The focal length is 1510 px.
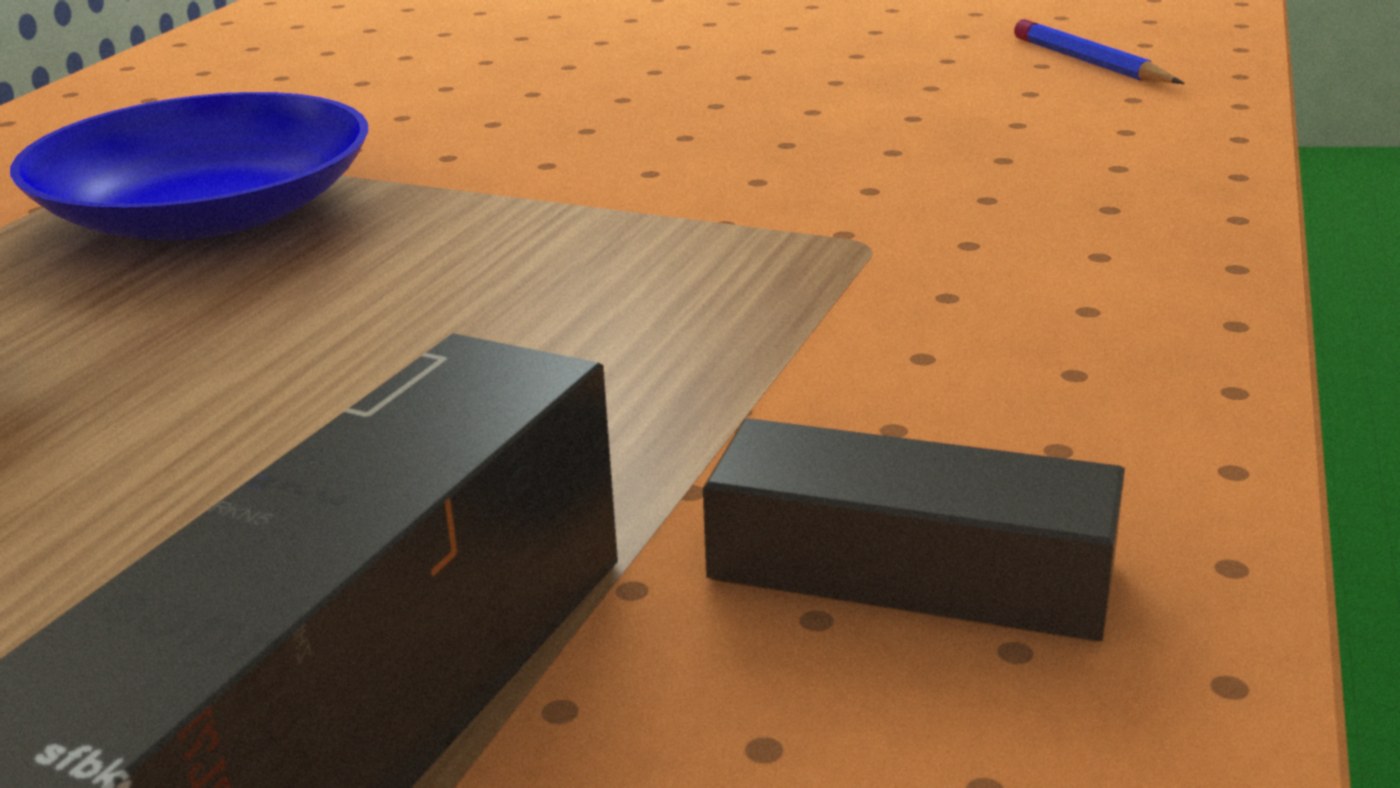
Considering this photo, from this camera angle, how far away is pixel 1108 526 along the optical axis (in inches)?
11.70

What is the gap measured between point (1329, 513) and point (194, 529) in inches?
69.21

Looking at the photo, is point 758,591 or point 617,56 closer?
point 758,591

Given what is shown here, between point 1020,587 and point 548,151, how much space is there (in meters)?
0.33

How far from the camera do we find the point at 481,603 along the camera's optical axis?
28.4 centimetres

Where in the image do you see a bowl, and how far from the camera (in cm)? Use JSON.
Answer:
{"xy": [192, 163], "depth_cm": 56.5}

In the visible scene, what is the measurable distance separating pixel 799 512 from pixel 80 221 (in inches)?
11.54

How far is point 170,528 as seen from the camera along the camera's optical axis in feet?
1.16

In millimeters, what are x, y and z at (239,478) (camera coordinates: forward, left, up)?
(374, 114, -21)

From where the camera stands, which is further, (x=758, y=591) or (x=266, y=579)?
(x=758, y=591)

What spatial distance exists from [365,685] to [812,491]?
10.2 cm

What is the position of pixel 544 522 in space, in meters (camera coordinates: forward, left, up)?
(0.301, 0.031, -0.026)

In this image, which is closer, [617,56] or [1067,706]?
[1067,706]

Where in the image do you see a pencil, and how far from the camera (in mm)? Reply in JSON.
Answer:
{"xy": [1092, 52], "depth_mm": 651}

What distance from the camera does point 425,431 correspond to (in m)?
0.29

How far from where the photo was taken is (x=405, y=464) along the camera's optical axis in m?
0.28

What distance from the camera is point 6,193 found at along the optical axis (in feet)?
1.84

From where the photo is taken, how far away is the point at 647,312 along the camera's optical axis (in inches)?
17.71

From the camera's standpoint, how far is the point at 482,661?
28.9 cm
